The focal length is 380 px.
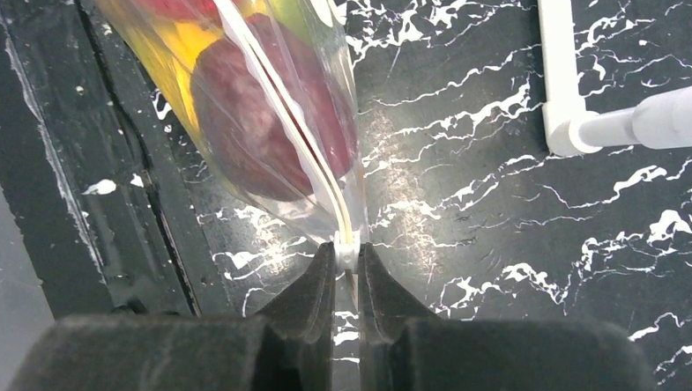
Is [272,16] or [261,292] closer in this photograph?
[272,16]

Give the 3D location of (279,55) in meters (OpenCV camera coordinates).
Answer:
(-0.025, -0.052, 0.143)

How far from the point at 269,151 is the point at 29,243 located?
1.073 ft

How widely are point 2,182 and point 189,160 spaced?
16.8cm

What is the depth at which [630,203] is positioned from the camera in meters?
0.354

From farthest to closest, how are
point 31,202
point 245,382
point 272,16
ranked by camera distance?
point 31,202 > point 272,16 > point 245,382

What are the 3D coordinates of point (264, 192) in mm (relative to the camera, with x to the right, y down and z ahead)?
(-35, -1, 168)

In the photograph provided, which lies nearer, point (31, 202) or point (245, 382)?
point (245, 382)

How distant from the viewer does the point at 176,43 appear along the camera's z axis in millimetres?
152

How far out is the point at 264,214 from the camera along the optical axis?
35.0 cm

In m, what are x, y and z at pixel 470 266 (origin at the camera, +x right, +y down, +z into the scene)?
(0.116, 0.066, 0.353)

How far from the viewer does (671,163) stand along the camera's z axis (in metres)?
0.353

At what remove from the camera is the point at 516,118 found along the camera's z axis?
35.0 centimetres

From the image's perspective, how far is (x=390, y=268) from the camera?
35.3cm

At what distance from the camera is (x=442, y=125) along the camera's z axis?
1.147 ft

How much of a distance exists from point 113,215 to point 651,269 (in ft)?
1.668

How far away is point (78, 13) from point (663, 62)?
21.27 inches

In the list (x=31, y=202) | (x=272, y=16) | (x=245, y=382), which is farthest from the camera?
(x=31, y=202)

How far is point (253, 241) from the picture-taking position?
351 millimetres

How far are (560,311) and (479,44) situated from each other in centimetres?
26.2

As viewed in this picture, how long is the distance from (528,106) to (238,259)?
0.302 metres

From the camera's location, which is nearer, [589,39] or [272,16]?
[272,16]

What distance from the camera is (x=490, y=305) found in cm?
35.5
